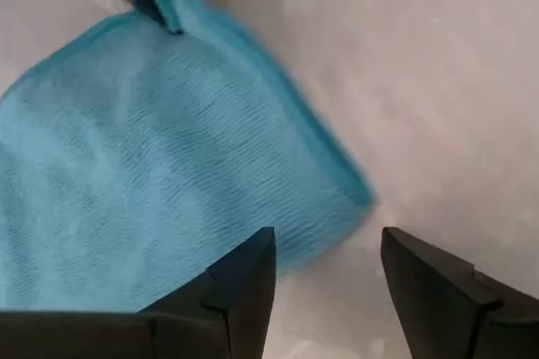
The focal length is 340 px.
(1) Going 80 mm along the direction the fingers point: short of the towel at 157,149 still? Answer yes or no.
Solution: no
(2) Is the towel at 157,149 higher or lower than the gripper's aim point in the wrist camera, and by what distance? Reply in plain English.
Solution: Offset is 21 mm up.
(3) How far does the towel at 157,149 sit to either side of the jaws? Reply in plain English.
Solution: 76 mm to the left or so.
